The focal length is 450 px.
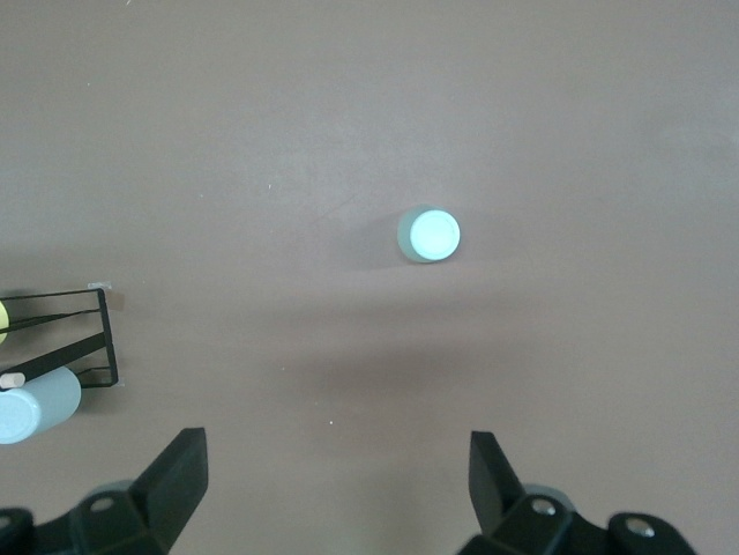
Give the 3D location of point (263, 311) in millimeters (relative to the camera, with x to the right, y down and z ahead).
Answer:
(-143, 43, 590)

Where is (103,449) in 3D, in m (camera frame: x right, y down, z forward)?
(-0.370, 0.233, 0.608)

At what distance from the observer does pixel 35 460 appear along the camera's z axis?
23.95 inches

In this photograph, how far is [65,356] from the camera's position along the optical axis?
1.633 ft

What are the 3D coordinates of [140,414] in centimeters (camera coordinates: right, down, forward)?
(-31.6, 18.4, 60.3)

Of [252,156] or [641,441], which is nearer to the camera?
[252,156]

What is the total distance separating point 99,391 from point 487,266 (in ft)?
1.793

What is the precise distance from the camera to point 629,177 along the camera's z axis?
22.69 inches

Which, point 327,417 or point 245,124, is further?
point 327,417

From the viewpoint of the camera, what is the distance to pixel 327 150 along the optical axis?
1.857ft

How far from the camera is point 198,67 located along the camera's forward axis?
55.0 centimetres

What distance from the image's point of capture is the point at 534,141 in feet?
1.865

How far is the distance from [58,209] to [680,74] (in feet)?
2.666

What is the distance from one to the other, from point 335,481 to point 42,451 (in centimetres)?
40.4

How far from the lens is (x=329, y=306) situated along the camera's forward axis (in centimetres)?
59.0

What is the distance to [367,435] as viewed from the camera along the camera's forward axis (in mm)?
612

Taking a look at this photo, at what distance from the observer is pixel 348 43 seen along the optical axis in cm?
55.0

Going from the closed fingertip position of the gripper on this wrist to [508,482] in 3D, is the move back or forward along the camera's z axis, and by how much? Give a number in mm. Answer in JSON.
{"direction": "back", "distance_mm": 48}

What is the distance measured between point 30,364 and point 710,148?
83.6cm

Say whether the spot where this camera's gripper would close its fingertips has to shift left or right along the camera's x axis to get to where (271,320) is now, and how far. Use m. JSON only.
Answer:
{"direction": "left", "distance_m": 0.122}

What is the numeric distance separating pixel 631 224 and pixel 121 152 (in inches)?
26.15

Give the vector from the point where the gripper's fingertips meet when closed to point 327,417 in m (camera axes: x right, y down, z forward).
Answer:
(-0.051, 0.129, 0.445)

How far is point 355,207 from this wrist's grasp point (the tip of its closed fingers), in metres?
0.439

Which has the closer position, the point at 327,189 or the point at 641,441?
the point at 327,189

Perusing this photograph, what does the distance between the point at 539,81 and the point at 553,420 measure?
44.9 centimetres
